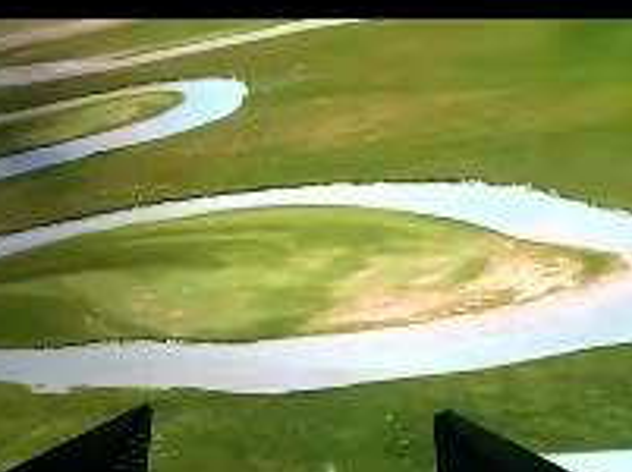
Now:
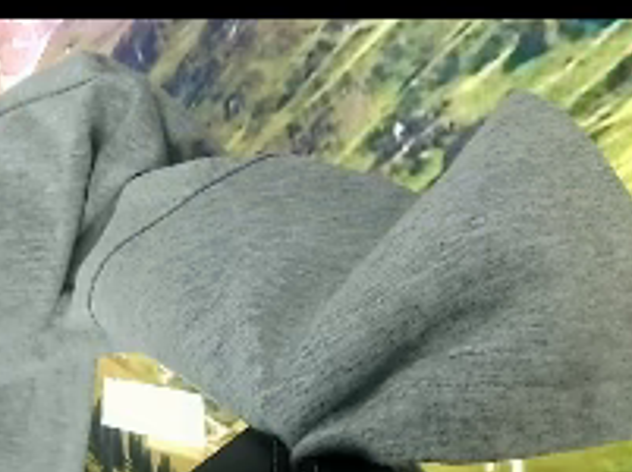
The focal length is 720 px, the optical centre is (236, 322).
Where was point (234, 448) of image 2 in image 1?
on the gripper
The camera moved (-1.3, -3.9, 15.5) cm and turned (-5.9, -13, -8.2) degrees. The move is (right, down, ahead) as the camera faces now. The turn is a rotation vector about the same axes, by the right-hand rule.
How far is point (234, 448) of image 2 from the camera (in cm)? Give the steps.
In image 1: it moves with the camera, so can't triangulate
Depth by eye: about 13.7 cm
